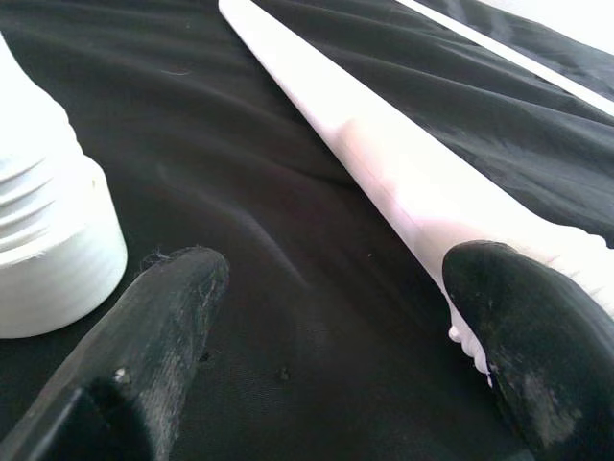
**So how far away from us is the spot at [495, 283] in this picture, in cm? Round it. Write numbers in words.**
eight centimetres

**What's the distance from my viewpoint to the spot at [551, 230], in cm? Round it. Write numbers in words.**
eleven centimetres

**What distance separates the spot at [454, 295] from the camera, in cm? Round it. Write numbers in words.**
ten centimetres

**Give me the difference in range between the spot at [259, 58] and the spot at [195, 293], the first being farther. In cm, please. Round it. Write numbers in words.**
nineteen centimetres

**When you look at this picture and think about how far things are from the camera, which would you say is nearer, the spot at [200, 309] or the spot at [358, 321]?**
the spot at [200, 309]

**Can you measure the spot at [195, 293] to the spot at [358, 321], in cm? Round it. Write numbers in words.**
eight centimetres

